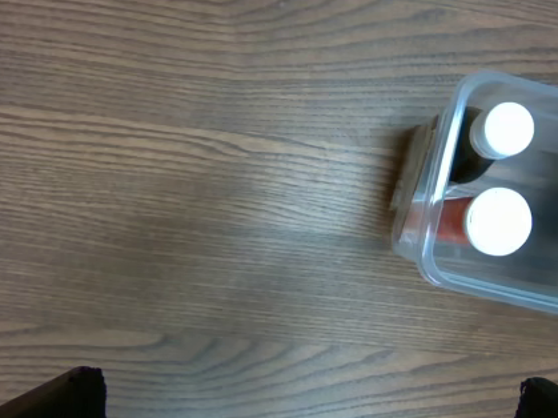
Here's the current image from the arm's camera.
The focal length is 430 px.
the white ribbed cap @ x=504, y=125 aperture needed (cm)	3.4
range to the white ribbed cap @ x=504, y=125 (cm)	23.7
